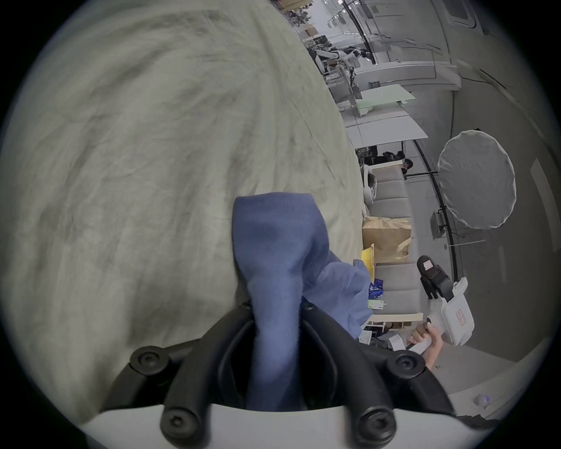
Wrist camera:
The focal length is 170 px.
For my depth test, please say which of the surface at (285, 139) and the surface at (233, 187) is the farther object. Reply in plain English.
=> Of the surface at (285, 139) and the surface at (233, 187), the camera is farther from the surface at (285, 139).
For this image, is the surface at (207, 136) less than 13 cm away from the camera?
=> Yes
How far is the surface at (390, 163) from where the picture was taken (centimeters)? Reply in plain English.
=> The distance from the camera to the surface at (390, 163) comes out to 114.8 cm.
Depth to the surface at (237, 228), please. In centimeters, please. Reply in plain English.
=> The depth of the surface at (237, 228) is 10.2 cm.
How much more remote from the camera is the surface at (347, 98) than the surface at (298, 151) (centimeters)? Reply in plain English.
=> Seen from the camera, the surface at (347, 98) lies further off than the surface at (298, 151) by about 343.9 cm.
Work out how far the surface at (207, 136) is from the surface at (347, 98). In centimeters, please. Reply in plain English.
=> distance from the surface at (207, 136) to the surface at (347, 98) is roughly 542.2 cm
